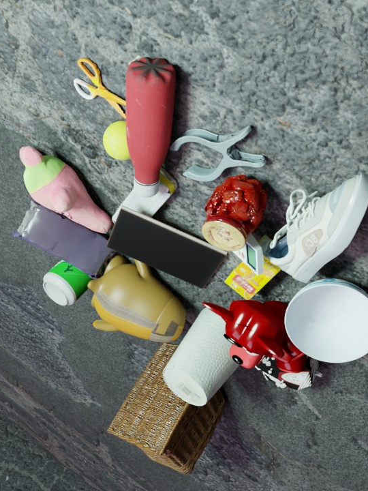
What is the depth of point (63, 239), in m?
1.270
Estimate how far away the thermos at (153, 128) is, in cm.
98.9
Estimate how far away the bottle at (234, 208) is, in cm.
96.7
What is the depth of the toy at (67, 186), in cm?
125.1
